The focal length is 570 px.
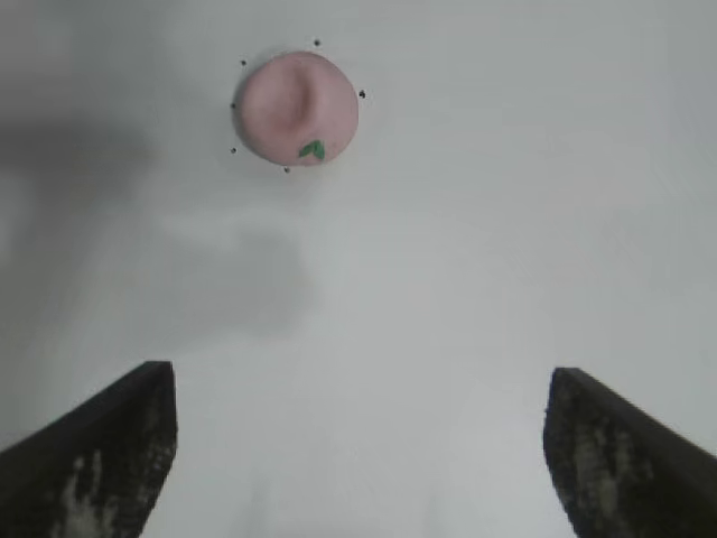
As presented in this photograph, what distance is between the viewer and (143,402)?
4.07 inches

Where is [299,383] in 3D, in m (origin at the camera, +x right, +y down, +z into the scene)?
(-0.034, 0.070, 0.316)

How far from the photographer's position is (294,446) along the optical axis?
1.018 ft

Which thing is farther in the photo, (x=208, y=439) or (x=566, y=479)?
(x=208, y=439)

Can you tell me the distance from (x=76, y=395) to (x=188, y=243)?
99 millimetres

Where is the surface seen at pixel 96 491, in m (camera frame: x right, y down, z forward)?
(-0.040, 0.036, 0.088)

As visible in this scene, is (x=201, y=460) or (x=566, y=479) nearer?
(x=566, y=479)

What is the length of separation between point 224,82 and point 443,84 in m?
0.131

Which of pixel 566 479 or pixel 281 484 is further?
pixel 281 484

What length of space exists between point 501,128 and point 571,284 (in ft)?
0.331

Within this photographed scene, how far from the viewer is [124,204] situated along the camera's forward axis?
1.079 ft

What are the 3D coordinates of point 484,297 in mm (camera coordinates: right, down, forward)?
(70, 23, 327)

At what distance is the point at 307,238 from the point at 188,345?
0.088 m

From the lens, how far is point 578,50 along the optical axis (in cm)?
35.7

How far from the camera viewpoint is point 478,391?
31.9 cm

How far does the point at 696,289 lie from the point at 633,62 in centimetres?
14.3

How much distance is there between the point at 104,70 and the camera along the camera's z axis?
344 millimetres

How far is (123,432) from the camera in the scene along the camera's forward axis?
96 millimetres

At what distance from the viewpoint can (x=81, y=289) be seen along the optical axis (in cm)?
32.0

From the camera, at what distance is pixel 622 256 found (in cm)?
33.5

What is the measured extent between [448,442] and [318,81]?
0.208 m
